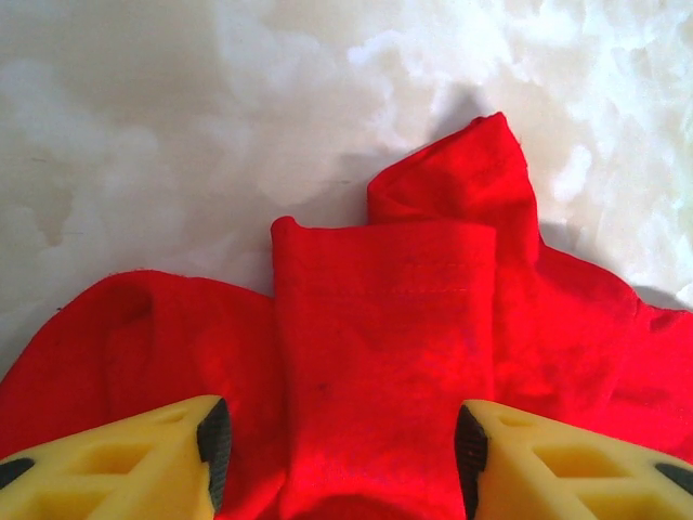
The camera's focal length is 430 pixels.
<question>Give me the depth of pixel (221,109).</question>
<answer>11.3 centimeters</answer>
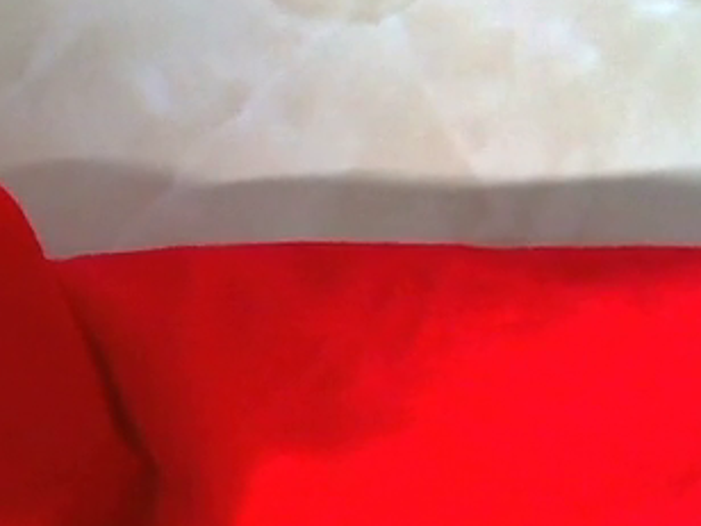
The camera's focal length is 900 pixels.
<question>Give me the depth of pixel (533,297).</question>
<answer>13.5 centimeters</answer>
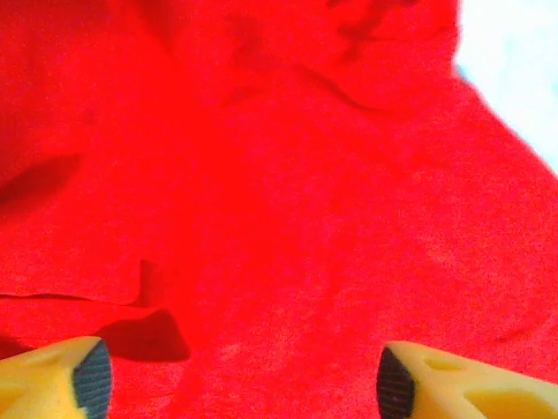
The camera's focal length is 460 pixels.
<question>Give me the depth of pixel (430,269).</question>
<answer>25.7 centimeters</answer>
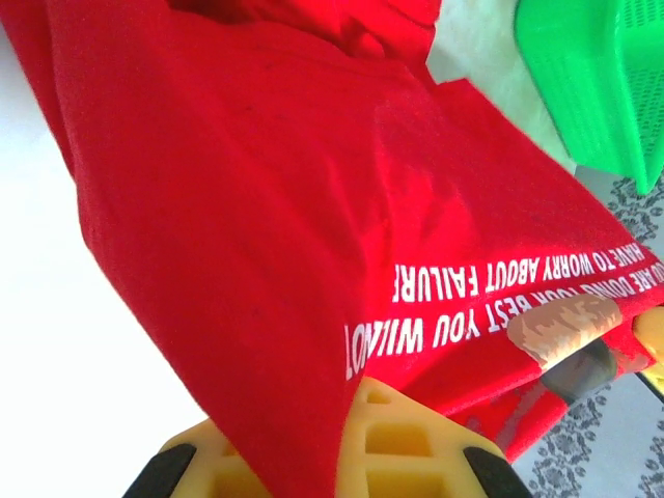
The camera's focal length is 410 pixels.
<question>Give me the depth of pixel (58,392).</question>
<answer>18.4 centimeters</answer>
